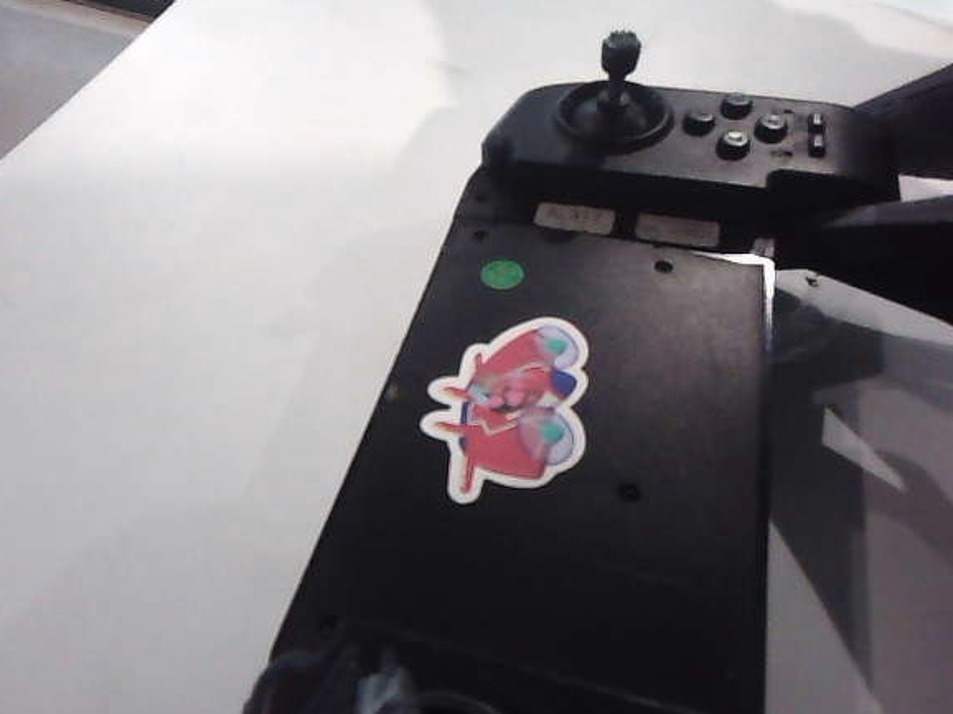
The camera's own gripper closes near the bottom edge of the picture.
Q1. In the left-right direction, how far is the glossy paper sticker from the fingers? Reply in plain English.
A1. It comes to 2.3 centimeters right.

Q2. Suppose you drive the end effector forward by 5 centimeters. Would you still come up short of the glossy paper sticker? Reply YES or NO.
A2. YES

